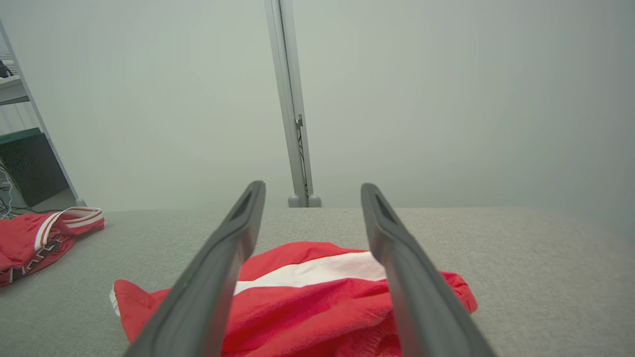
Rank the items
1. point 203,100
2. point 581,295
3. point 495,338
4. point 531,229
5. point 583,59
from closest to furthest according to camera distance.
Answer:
1. point 495,338
2. point 581,295
3. point 531,229
4. point 583,59
5. point 203,100

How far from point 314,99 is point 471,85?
1.281ft

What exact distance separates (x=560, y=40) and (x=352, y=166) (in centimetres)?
55.5

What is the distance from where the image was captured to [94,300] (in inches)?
11.49

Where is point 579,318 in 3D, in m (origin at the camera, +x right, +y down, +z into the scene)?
(0.251, 0.135, 0.213)

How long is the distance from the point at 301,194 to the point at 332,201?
10.2 cm

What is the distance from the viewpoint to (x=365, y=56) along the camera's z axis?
601mm

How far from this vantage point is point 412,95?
61.4cm

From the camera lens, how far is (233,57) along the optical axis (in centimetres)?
66.4

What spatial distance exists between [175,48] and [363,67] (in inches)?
21.09

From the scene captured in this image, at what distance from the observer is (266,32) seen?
2.047ft

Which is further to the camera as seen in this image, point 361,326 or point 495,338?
point 495,338

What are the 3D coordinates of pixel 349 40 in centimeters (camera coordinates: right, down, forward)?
(8.2, -33.5, 59.4)

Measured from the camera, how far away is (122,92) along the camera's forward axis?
771mm

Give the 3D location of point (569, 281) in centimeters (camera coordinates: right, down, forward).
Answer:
(28.1, 11.6, 25.3)

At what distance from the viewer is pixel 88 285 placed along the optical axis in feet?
1.044

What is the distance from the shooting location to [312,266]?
0.273 m

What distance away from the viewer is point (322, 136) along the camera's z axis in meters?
0.703

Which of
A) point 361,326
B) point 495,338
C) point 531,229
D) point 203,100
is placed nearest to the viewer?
point 361,326

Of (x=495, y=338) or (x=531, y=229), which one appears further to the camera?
(x=531, y=229)

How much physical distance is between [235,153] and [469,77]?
680 mm

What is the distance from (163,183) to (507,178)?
1105mm
